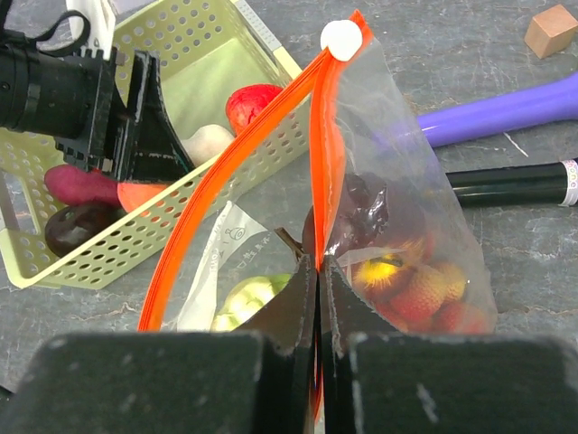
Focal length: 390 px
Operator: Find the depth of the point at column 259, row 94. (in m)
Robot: I'd estimate 0.361 metres.
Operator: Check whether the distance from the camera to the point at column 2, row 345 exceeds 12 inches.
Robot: yes
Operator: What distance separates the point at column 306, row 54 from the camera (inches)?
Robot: Its depth is about 17.4 inches.
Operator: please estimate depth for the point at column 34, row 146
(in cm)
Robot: 44.0 centimetres, roughly.
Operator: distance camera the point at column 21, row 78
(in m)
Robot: Around 0.261 metres.
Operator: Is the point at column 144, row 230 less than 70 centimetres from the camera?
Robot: yes
